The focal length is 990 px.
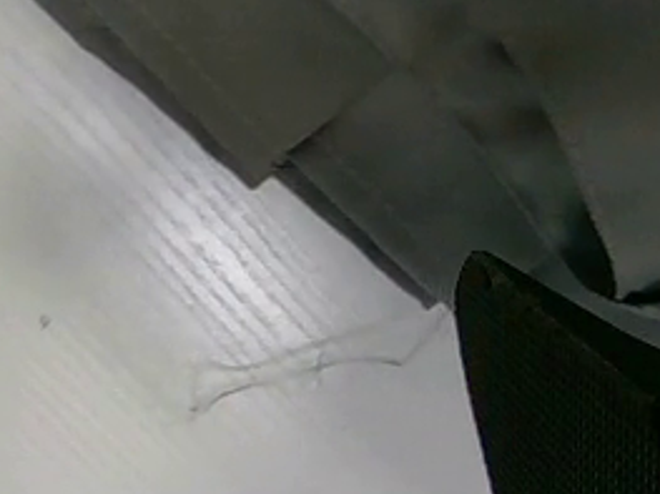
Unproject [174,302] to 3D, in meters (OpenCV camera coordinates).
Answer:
(-0.039, 0.014, 0.248)

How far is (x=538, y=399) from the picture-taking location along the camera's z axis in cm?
11.8

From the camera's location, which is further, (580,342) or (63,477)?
(63,477)

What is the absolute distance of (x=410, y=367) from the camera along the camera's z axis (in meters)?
0.263

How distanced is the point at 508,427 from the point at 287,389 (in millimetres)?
142

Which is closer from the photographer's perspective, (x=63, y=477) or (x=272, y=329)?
(x=272, y=329)

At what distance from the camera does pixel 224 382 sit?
264 mm

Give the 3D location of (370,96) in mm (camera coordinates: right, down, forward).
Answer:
(8, -31, 200)

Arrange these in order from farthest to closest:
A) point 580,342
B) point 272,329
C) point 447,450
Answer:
1. point 447,450
2. point 272,329
3. point 580,342

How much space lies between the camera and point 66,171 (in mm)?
223

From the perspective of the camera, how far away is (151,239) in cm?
23.6

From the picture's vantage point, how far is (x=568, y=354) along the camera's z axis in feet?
0.355

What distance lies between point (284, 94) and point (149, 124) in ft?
0.126

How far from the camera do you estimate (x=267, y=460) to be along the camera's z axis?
0.282m

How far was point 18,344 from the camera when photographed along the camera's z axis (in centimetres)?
25.4

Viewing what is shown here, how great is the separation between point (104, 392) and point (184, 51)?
11.3cm
